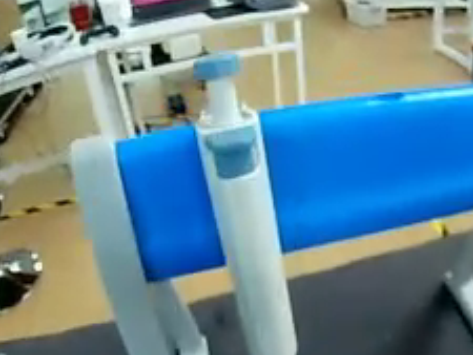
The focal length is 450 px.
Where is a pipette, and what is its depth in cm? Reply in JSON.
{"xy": [251, 248], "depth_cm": 18.1}
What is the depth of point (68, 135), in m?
2.584
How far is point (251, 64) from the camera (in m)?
3.152
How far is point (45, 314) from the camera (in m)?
1.463
